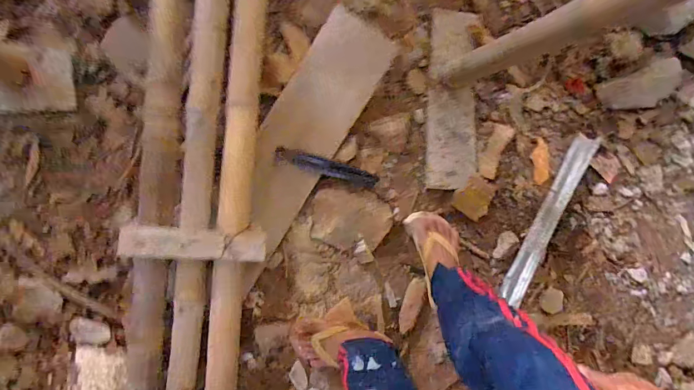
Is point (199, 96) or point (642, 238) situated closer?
point (199, 96)

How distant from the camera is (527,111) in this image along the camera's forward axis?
1086mm

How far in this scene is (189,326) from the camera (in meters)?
0.813

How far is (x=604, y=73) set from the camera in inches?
45.22

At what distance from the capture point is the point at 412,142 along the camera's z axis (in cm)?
102.2

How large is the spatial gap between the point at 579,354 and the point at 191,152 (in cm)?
110.7

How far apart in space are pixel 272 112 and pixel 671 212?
1.154 meters

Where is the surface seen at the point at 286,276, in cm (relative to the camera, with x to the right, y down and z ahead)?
(-14.2, 19.0, 92.5)

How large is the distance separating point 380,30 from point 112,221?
752 mm

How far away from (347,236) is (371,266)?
0.320 feet

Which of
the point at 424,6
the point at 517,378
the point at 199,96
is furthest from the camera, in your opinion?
the point at 424,6

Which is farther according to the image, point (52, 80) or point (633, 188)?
point (633, 188)

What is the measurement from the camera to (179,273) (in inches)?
31.30

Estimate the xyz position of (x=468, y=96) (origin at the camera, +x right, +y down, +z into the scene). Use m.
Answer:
(0.325, -0.264, 1.057)

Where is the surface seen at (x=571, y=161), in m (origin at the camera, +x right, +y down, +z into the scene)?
(0.620, -0.093, 1.094)

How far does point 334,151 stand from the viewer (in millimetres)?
939

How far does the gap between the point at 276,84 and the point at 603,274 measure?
1009 millimetres

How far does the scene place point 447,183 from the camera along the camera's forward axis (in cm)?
103.6

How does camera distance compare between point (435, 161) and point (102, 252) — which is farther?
point (435, 161)

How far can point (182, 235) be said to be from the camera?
2.562 ft

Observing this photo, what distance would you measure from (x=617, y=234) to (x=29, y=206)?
146.9cm

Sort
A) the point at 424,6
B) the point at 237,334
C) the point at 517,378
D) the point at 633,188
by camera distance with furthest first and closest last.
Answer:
1. the point at 633,188
2. the point at 424,6
3. the point at 237,334
4. the point at 517,378

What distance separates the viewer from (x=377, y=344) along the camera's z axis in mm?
864
